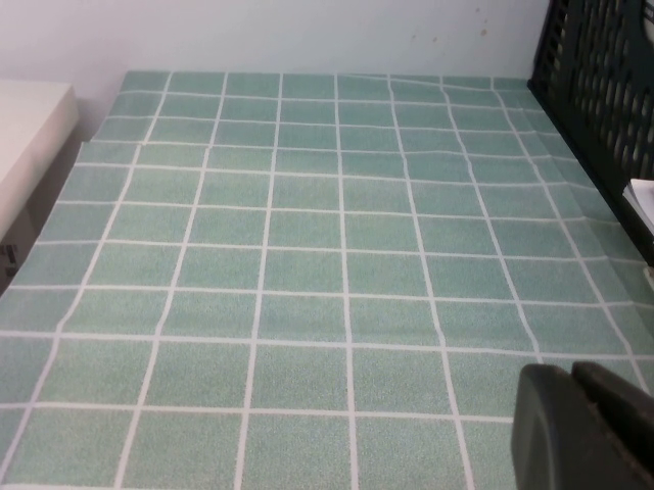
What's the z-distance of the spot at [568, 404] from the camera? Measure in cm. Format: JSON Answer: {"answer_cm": 9.6}
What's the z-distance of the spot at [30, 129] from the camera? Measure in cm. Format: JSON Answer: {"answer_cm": 49.0}
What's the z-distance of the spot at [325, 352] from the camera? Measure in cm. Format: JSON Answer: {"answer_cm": 32.7}
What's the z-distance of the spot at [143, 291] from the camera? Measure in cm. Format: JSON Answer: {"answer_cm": 35.6}
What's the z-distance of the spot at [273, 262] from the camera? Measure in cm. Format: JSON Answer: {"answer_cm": 38.2}
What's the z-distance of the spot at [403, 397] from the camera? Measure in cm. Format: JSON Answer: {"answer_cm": 30.7}
